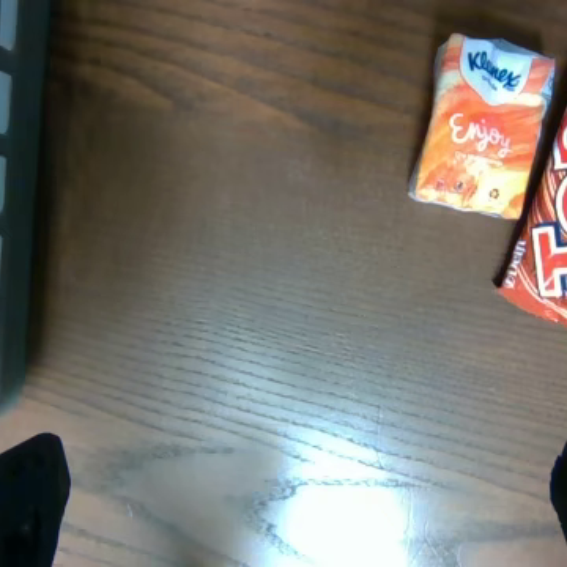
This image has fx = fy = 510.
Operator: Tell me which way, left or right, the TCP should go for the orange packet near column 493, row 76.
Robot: Right.
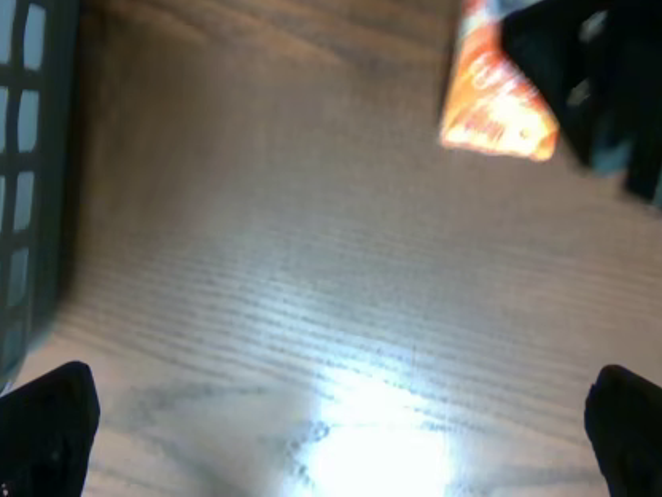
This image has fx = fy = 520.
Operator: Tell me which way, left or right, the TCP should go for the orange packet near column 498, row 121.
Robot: Right.
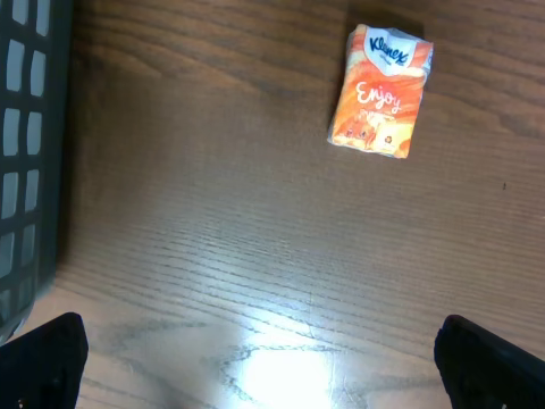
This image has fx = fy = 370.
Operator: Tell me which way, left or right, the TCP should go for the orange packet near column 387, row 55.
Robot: Right.
